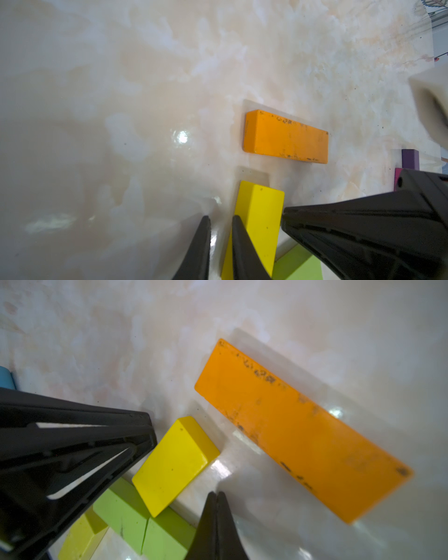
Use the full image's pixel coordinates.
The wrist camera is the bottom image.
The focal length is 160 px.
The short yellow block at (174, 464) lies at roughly 3.6 inches from the camera.
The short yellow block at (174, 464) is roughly 1.2 inches across.
